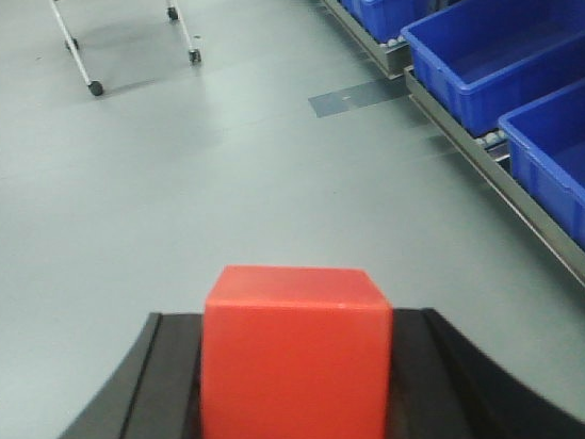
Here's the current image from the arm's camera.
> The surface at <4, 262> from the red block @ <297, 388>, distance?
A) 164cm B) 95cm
A
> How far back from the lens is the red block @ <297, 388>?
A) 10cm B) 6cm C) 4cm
A
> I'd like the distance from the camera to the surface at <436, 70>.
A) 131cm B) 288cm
A
